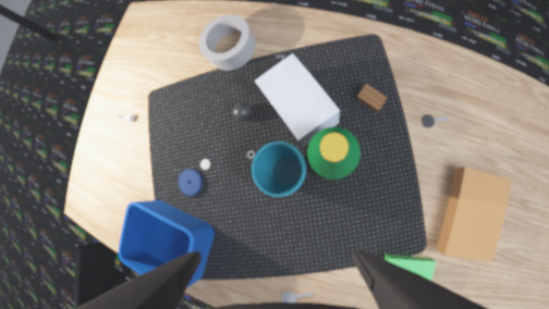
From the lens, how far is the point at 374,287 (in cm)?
9.6

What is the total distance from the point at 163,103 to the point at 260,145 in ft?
0.801

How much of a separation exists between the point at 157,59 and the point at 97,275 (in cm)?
142.9

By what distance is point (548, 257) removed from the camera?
32.5 cm

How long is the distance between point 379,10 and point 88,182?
1.504m

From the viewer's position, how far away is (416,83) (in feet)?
1.429

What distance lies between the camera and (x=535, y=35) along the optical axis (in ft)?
3.221

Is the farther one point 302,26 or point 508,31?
point 508,31

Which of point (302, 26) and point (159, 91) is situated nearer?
point (302, 26)

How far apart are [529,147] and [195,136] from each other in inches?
27.39

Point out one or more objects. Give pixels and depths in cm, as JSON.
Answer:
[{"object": "box", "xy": [299, 99], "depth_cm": 39.4}, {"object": "bottle", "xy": [333, 152], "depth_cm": 27.9}, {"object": "key", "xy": [293, 297], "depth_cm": 44.1}, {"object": "ball", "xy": [242, 112], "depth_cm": 46.7}, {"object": "coin", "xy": [205, 164], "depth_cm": 50.5}, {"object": "cup", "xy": [278, 169], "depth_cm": 47.1}]

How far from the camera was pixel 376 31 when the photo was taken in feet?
1.514

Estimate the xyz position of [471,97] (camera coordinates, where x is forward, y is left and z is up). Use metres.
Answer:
(0.408, -0.378, 0.108)

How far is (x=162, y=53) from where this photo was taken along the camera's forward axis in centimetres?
56.3

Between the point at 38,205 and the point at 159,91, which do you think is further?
the point at 38,205

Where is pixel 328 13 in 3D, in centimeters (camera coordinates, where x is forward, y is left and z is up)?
(48.6, -11.0, 28.8)

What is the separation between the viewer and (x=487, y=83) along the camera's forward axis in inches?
15.79

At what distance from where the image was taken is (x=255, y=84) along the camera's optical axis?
0.502 meters
